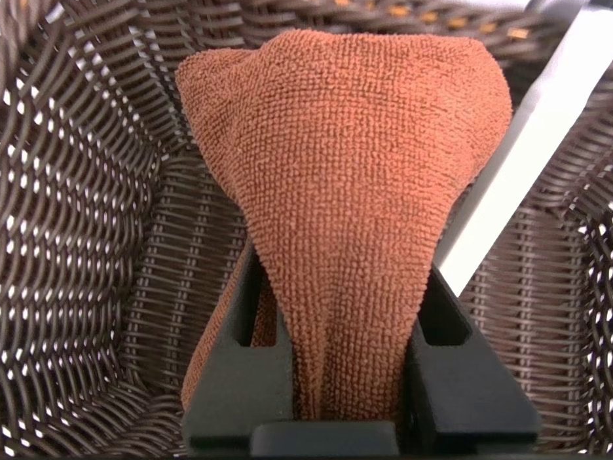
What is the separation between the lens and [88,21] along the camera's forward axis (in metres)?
0.155

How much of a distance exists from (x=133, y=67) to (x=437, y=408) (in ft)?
0.573

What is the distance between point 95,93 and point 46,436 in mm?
134

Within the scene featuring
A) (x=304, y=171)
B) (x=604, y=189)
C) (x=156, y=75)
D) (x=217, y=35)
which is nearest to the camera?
(x=304, y=171)

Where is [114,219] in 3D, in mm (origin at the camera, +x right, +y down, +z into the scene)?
(-92, -5, 198)

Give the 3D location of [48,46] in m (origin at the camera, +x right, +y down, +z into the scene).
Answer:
(-0.092, -0.065, 0.147)

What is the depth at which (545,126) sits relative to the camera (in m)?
0.139

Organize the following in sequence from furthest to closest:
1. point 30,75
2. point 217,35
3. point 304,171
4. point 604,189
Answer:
point 604,189
point 217,35
point 30,75
point 304,171

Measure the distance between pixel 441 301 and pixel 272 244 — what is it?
39 millimetres

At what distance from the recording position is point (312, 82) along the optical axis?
0.080 m

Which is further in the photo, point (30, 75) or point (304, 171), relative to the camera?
point (30, 75)

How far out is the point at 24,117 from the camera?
143mm

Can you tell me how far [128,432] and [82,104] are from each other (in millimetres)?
136

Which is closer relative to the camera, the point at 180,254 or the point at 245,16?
the point at 245,16

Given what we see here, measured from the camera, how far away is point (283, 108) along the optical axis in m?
0.080

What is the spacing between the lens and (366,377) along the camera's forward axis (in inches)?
3.11

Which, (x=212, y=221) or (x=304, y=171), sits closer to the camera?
(x=304, y=171)

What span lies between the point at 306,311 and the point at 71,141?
0.139 m

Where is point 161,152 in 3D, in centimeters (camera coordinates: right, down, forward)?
(-7.7, -4.1, 22.2)

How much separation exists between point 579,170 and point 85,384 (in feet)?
0.806

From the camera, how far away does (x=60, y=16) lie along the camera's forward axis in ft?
0.486

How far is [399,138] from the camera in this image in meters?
0.079

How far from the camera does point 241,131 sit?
0.278ft
